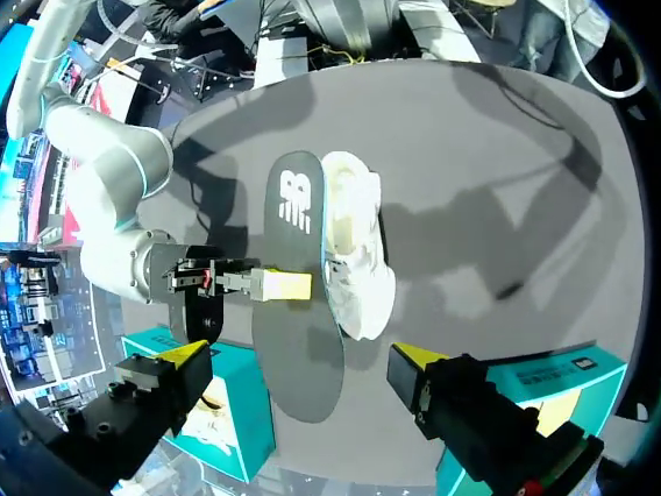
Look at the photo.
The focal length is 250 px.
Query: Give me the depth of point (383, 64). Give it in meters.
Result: I'd say 0.412 meters.
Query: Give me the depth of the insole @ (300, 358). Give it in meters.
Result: I'd say 0.207 meters.
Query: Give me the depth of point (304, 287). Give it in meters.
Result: I'd say 0.207 meters.
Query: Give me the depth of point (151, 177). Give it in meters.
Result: I'd say 0.269 meters.
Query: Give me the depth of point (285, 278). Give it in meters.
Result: I'd say 0.202 meters.
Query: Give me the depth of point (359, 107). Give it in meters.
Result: I'd say 0.426 meters.
